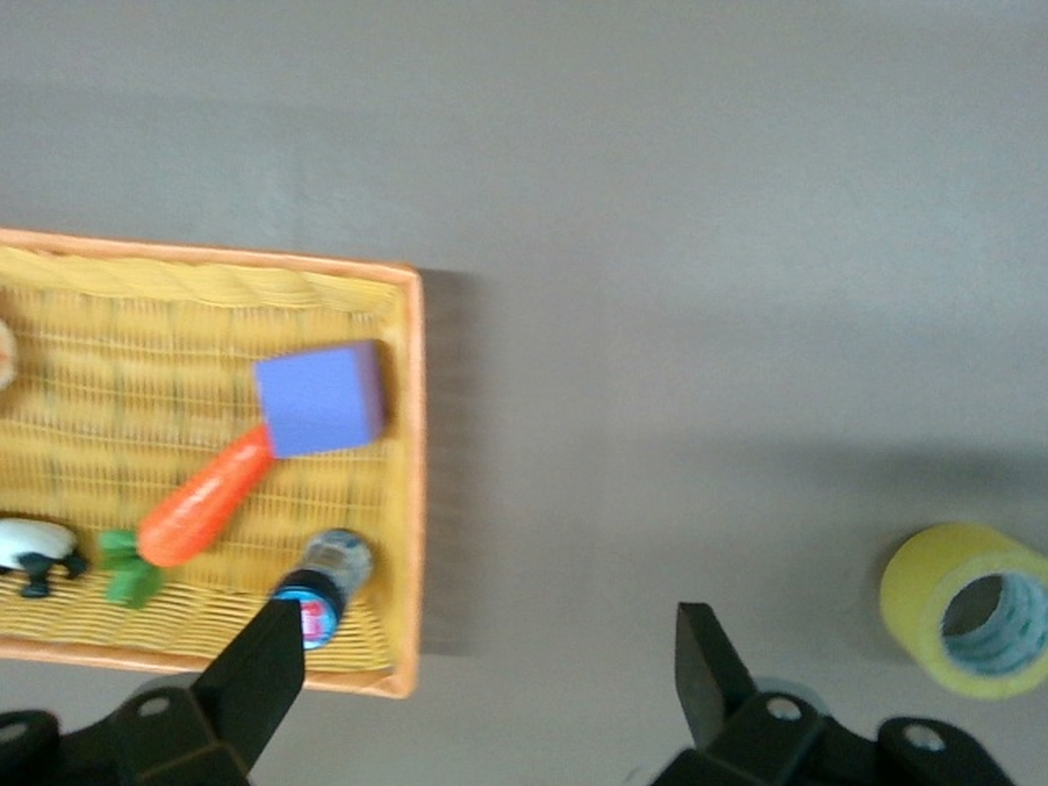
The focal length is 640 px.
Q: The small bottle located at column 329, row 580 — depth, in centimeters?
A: 39.5 centimeters
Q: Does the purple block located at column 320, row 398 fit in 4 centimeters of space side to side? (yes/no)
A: no
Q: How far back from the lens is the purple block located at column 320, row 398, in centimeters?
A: 38.1 centimeters
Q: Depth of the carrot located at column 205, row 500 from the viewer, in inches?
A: 16.6 inches
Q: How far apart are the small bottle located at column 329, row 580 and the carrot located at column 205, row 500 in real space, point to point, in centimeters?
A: 10.7 centimeters
